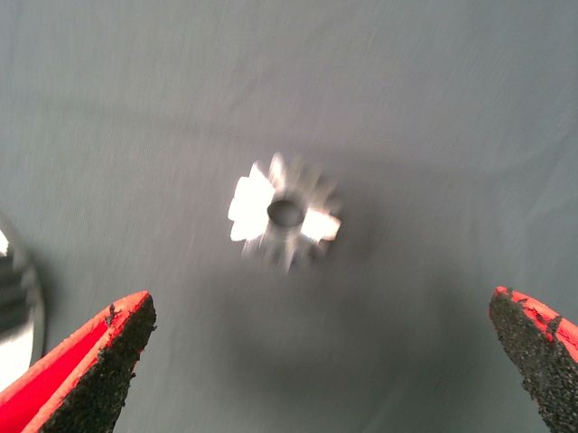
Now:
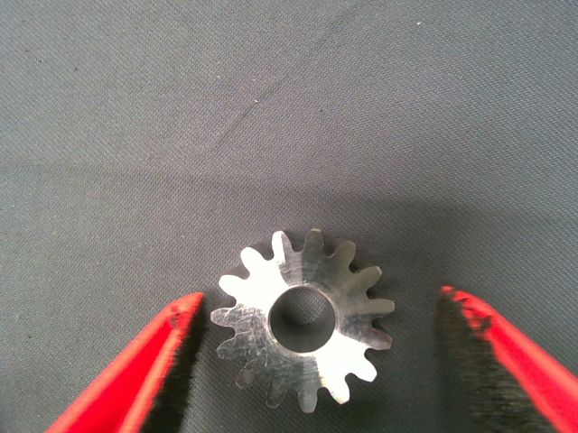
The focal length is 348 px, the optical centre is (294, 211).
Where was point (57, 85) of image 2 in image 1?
[117, 50]
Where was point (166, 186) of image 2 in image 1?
[194, 130]
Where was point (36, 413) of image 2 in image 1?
[92, 283]
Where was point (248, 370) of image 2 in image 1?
[248, 251]
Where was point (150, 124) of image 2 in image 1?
[185, 86]
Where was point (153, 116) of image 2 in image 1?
[187, 80]
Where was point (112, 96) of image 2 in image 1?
[158, 62]
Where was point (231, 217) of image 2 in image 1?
[239, 155]
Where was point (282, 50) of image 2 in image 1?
[281, 43]
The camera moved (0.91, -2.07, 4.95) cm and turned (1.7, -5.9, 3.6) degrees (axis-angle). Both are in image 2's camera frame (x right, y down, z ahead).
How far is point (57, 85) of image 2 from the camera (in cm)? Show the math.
Same point in image 1: (117, 50)
Lens distortion: small
Without the rotation = (117, 50) rotated by (-1.7, 5.9, -3.6) degrees = (153, 79)
Parallax in x = 153 - 57 = 96 px
Pixels from centre = 153 - 294 = -141 px
Depth = (focal length · move right - pixels from centre · move ahead) / parallax = (348 · 0.91 - (-141) · 4.95) / 96 = (316.68 - (-697.95)) / 96 = 1014.63 / 96 = 10.6 cm
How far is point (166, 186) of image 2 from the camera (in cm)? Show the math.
Same point in image 1: (194, 130)
Lens distortion: small
Without the rotation = (194, 130) rotated by (-1.7, 5.9, -3.6) degrees = (228, 148)
Parallax in x = 228 - 166 = 62 px
Pixels from centre = 228 - 294 = -66 px
Depth = (focal length · move right - pixels from centre · move ahead) / parallax = (348 · 0.91 - (-66) · 4.95) / 62 = (316.68 - (-326.7)) / 62 = 643.38 / 62 = 10.4 cm
